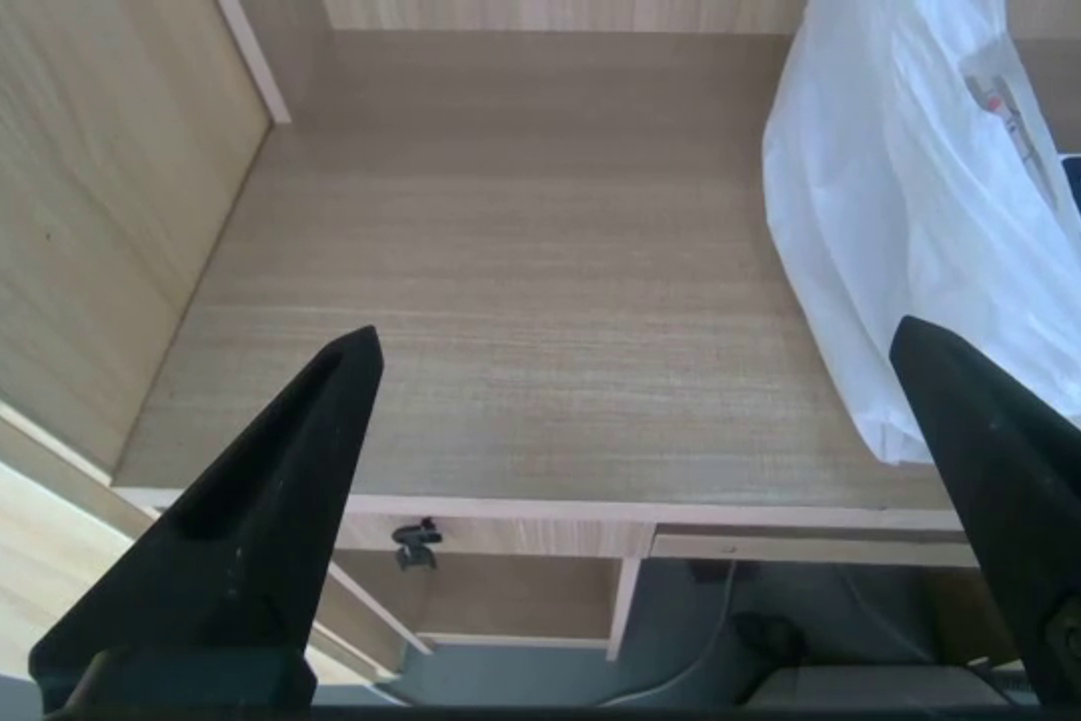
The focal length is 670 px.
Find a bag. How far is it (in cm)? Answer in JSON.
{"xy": [925, 227], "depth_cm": 30.5}
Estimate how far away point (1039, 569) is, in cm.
8.4
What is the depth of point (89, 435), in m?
0.347
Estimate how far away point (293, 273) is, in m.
0.438
